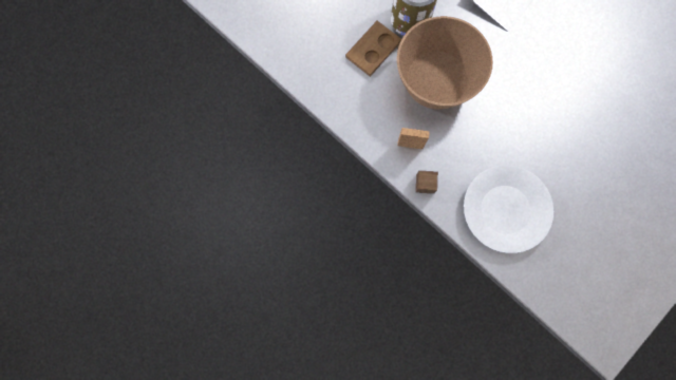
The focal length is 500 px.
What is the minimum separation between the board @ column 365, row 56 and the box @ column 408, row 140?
Approximately 12.7 cm.
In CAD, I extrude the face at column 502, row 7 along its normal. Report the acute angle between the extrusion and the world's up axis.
Approximately 11°.
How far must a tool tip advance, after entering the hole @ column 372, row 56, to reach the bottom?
Approximately 0.8 cm.
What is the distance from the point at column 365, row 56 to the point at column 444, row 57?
Approximately 14.2 cm.
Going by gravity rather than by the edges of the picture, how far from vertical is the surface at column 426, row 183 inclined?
Approximately 89°.
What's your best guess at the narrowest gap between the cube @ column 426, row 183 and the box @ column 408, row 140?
Approximately 4.5 cm.
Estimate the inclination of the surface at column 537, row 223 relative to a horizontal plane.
Approximately 27°.
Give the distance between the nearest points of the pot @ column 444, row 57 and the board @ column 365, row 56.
Approximately 3.2 cm.
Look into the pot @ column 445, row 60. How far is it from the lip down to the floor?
Approximately 7.6 cm.
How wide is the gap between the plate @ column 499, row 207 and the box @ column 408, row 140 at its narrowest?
Approximately 10.0 cm.
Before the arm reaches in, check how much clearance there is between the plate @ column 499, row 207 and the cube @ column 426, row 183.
Approximately 4.8 cm.
